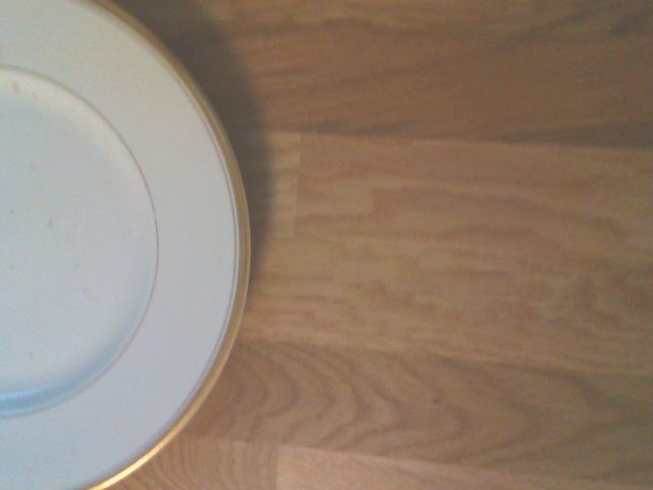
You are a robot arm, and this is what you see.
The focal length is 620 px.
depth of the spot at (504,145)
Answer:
27.8 centimeters.
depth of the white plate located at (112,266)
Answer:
29.7 centimeters.
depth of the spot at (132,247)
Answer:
29.4 centimeters.
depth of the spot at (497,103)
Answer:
27.7 centimeters.
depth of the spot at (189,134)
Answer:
28.0 centimeters.
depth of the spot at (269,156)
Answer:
29.1 centimeters.
